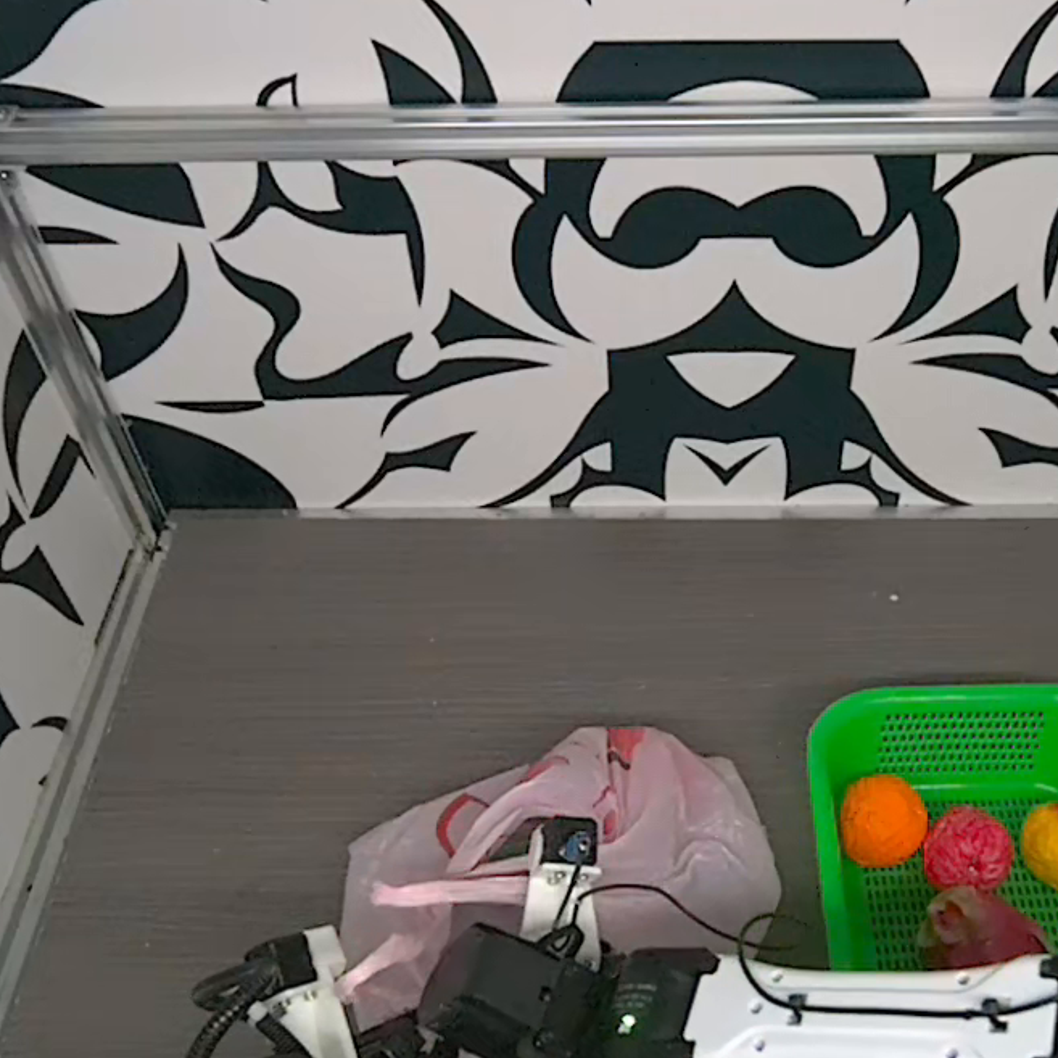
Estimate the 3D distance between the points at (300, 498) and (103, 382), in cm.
21.6
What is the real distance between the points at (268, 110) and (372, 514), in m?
0.424
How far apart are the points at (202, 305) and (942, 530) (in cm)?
75.3
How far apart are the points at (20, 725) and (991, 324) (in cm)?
93.7
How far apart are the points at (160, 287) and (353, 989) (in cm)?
72.8
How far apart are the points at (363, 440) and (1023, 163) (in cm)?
66.6
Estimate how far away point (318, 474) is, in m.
1.255
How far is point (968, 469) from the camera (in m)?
1.250
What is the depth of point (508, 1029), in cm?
63.7
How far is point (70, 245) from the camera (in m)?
1.060
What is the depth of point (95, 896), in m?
1.005
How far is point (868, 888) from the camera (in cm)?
97.6
